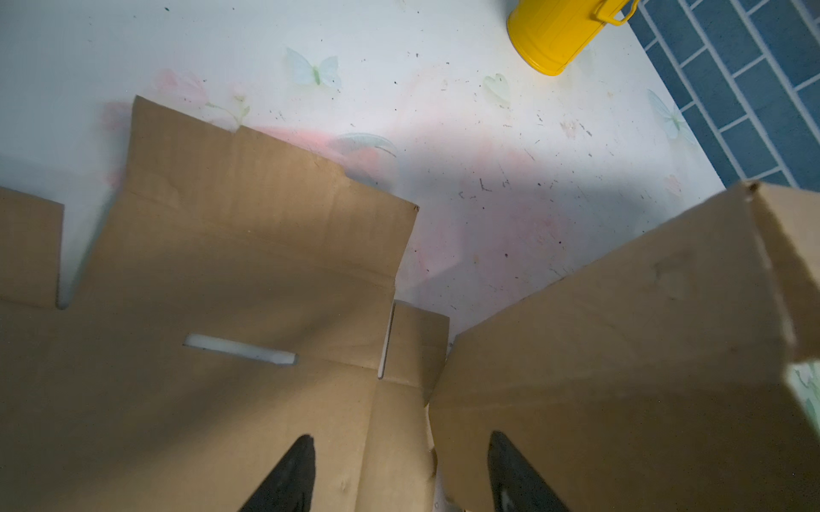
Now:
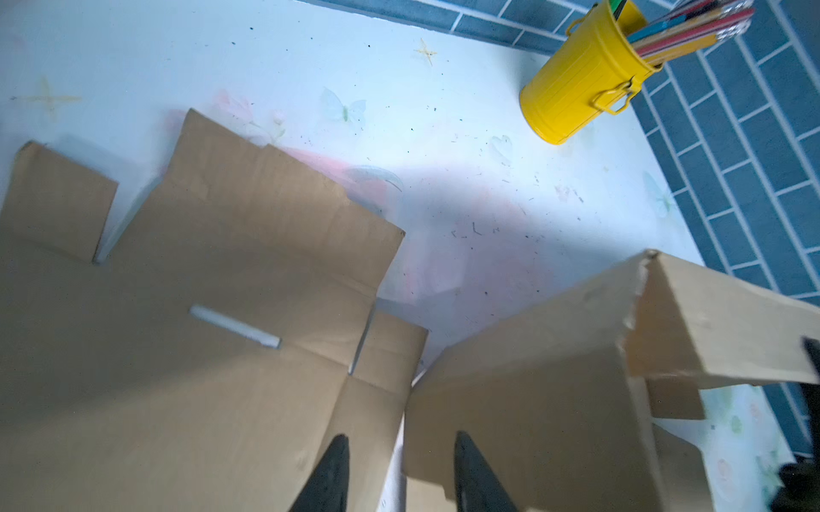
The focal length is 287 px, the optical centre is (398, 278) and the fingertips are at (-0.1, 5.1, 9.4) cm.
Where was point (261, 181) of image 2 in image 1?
[241, 173]
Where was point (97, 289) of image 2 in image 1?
[69, 336]
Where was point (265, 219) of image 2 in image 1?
[253, 218]
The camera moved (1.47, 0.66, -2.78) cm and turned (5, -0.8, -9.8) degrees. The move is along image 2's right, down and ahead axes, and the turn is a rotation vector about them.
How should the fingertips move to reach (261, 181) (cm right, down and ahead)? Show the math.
Match in image 1: (241, 173)
Lens distortion: small
With the camera's turn undone = (241, 173) rotated by (-5, 0.8, 9.8) degrees = (268, 177)
Shift in x = 268 - 261 = 7 px, too small to triangulate
Estimated depth: about 19.8 cm
Right of the camera: about -9.5 cm
Down from the camera: about -6.3 cm
From the fingertips = (right, down, depth) - fingertips = (-9.5, -6.3, 19.8) - (-0.1, 5.1, 9.4) = (-9.4, -11.4, 10.4) cm
Would closing now pinch that exact spot? no
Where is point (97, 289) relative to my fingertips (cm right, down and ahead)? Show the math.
Match in image 1: (69, 336)
Lens distortion: small
With the camera's turn undone = (69, 336) rotated by (-5, 0.8, 9.8) degrees = (67, 304)
Shift in x = 67 - 97 = -30 px
Pixels from centre = 67 - 398 = -331 px
Depth = (focal length * move right - pixels from centre * move ahead) / shift = (287 * 1.47 - (-331) * (-2.78)) / (-30) = (421.89 - 920.18) / (-30) = -498.29 / (-30) = 16.6 cm
Right of the camera: about -17.4 cm
Down from the camera: about 0.4 cm
From the fingertips = (right, down, depth) - fingertips = (-17.4, 0.4, 16.6) - (-0.1, 5.1, 9.4) = (-17.3, -4.7, 7.2) cm
Would closing now pinch that exact spot? no
